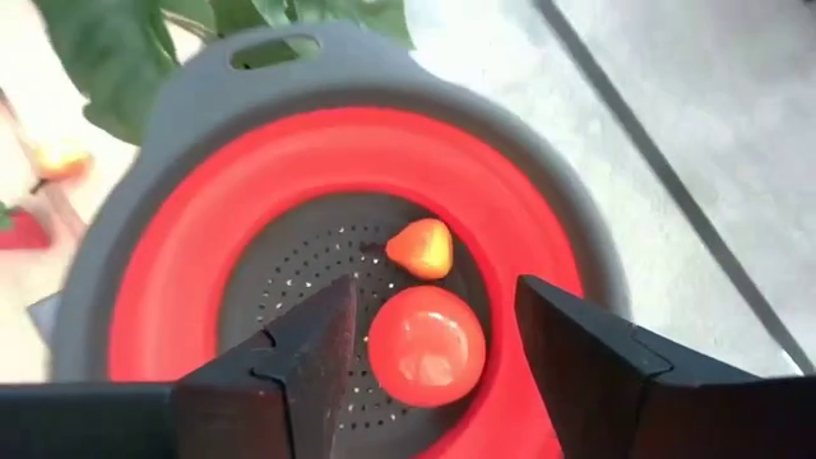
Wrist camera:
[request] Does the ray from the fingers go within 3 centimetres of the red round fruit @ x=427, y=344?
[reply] No.
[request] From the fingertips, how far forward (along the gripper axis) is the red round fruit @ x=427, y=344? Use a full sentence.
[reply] The along-axis distance from the fingertips to the red round fruit @ x=427, y=344 works out to 0.057 metres.
